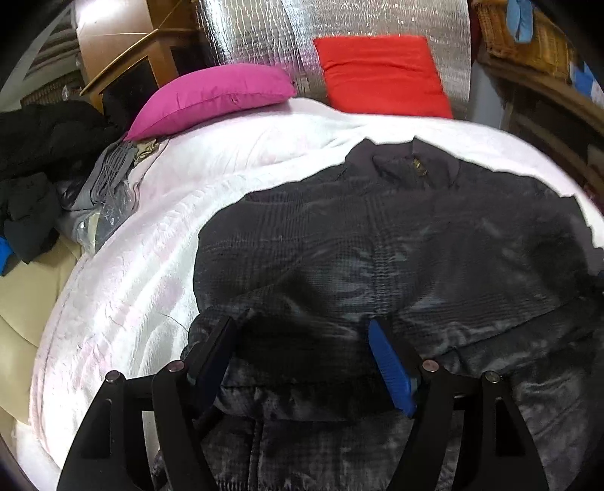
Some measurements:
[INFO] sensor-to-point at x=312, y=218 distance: 19.0 centimeters
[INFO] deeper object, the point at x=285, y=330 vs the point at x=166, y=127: the point at x=166, y=127
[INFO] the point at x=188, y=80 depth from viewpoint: 35.2 centimeters
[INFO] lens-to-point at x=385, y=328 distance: 9.7 centimeters
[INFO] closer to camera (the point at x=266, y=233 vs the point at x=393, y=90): the point at x=266, y=233
